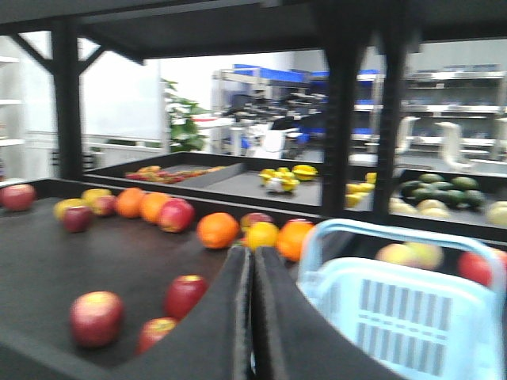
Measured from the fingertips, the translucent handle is 13 inches away.
